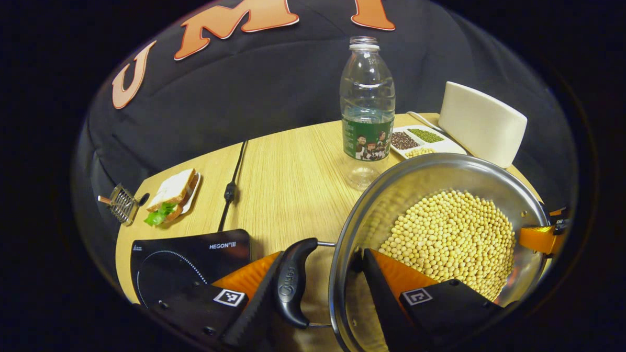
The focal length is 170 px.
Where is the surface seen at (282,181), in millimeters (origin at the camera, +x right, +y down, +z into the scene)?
(-52, 11, 278)

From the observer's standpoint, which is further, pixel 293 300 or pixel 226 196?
pixel 226 196

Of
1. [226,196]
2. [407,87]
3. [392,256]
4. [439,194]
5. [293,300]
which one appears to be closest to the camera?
[293,300]

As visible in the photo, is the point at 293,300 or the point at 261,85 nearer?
the point at 293,300

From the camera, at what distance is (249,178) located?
300 millimetres

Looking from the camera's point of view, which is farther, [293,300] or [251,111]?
[251,111]

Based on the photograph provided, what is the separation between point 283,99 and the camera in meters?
0.41

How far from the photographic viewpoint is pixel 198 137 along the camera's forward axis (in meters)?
0.42

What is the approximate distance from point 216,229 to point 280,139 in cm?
28.0

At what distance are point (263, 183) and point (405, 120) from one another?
439mm

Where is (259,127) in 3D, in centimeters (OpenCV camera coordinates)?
(-16.0, -16.5, 45.7)

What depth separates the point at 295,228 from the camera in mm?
203

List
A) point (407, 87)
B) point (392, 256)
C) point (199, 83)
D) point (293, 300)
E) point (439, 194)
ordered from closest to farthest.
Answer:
1. point (293, 300)
2. point (392, 256)
3. point (439, 194)
4. point (199, 83)
5. point (407, 87)

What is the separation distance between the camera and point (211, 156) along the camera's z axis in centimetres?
40.9

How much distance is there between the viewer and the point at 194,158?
16.87 inches

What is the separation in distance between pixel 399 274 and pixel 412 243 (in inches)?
2.95

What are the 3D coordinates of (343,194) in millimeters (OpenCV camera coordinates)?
(44, 30, 236)

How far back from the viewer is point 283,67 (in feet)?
1.12

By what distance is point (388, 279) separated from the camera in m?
0.08

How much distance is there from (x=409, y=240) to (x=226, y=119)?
52.2 cm

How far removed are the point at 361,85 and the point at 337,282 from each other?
20.0cm

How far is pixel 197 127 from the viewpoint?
1.320 ft

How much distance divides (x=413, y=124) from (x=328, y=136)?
251 mm
